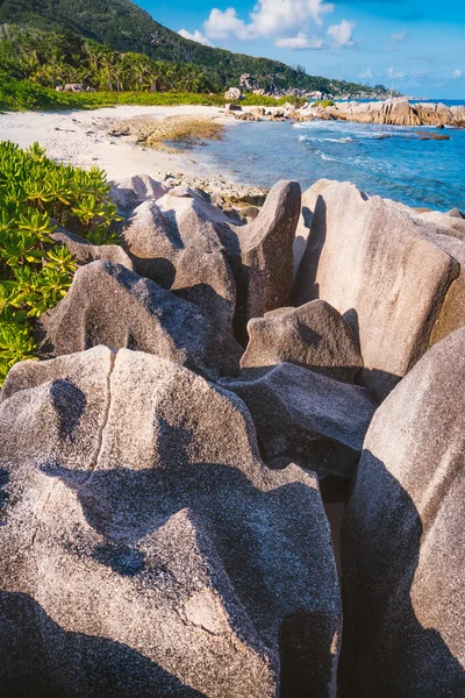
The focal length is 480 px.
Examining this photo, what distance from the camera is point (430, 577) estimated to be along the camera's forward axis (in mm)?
2305

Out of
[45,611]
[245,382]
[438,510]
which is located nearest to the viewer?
[45,611]

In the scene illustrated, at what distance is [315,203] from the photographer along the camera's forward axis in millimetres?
6457

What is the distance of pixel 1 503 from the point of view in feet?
6.96

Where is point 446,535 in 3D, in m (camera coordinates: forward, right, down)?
(2.28, 1.01, 0.88)

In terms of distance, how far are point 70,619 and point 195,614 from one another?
503 millimetres

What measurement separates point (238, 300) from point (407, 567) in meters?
3.40

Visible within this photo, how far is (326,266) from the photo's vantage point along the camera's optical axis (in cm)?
551

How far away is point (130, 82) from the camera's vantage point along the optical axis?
6375 cm

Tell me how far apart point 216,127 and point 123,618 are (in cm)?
4630

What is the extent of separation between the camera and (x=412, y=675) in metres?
2.31

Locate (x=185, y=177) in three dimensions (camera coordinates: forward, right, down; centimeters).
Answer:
(1905, -185, -674)

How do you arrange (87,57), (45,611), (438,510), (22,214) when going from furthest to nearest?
1. (87,57)
2. (22,214)
3. (438,510)
4. (45,611)

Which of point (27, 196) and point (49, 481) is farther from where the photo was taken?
point (27, 196)

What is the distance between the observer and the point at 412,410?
2.76 m

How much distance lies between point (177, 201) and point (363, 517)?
442 cm

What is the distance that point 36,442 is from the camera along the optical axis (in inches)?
102

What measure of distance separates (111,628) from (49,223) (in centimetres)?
404

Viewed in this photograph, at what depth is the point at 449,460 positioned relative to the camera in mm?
2514

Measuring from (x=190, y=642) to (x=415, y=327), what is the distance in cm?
304

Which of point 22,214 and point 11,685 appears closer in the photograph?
point 11,685

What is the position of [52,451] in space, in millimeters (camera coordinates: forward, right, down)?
(2553, -946, 542)
